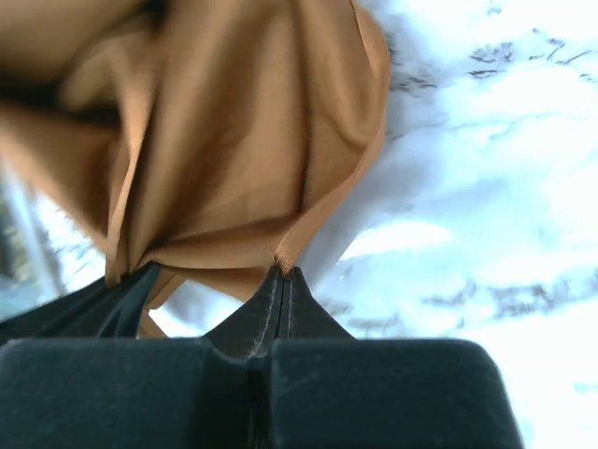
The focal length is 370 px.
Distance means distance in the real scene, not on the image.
Measured point to point, point 418,295 and point 202,258 are 114 millimetres apart.
distance from point 78,305 to point 564,281 is roughly 224 millimetres
The distance between the camera and point 94,210 comes out to 200 millimetres.
Seen from the camera, point 564,281 lies at a depth of 151 millimetres.
